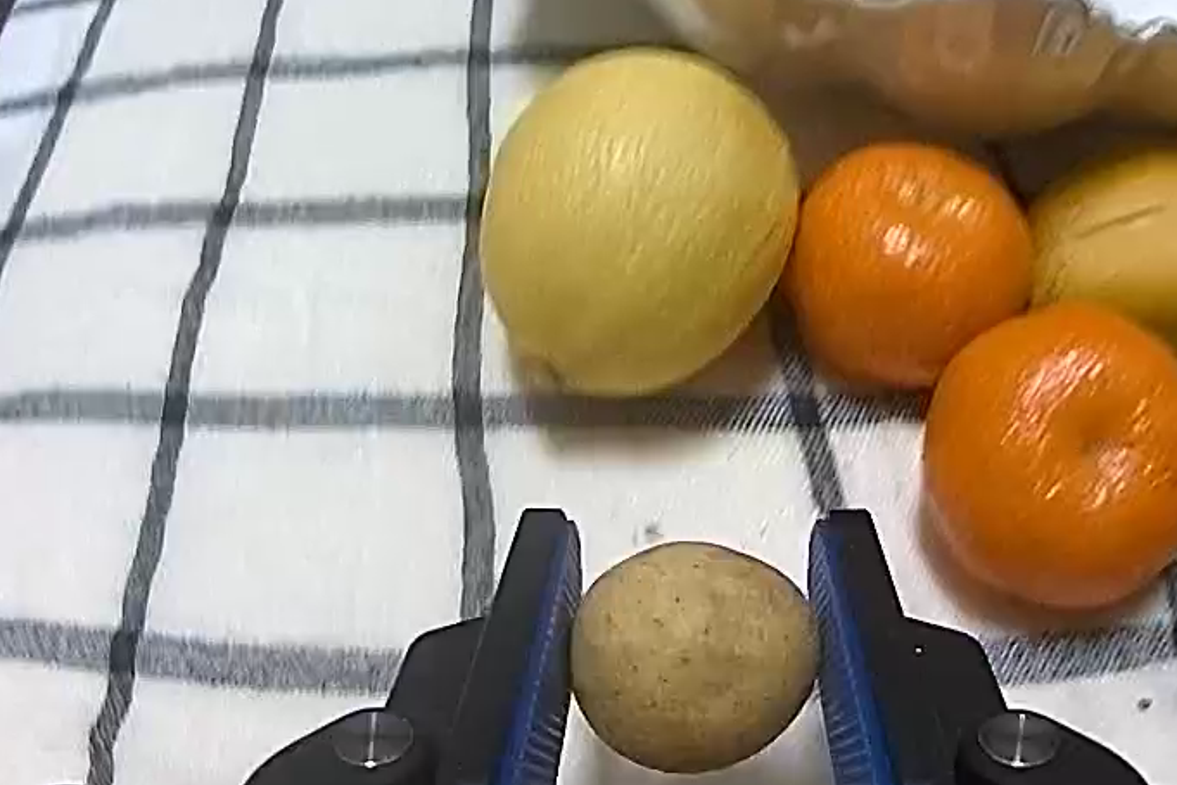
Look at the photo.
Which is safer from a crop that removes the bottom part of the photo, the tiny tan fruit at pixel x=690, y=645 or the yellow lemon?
The yellow lemon
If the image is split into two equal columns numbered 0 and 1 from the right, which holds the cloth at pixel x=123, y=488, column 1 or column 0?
Column 1
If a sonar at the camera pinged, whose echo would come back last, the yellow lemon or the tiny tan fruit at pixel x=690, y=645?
The yellow lemon
